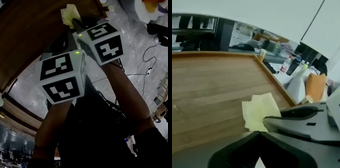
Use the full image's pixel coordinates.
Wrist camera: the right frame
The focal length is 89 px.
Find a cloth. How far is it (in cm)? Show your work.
Pixel: (259, 112)
Edge pixels: (242, 116), (279, 110)
Size in the image = √((279 − 242)² + (116 − 110)²) = 37 px
Real size ≈ 7.1 cm
Depth = focal length × real size ÷ size in the image = 89 × 7.1 ÷ 37 = 17.1 cm
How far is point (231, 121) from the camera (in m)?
0.153
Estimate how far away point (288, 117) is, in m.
0.152
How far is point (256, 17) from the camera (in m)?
0.532
